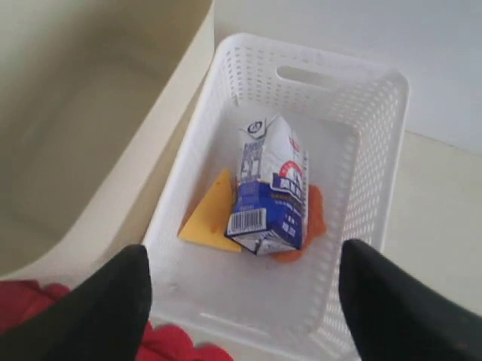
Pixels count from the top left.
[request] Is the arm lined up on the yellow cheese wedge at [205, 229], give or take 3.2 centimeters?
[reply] nope
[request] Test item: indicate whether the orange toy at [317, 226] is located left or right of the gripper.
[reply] right
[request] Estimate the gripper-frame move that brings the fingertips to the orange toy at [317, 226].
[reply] right 2.5 inches, then down 3.1 inches, then forward 6.5 inches
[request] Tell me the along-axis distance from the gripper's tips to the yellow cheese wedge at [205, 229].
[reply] 6.2 inches
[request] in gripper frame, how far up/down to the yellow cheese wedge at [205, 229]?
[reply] down 3.0 inches
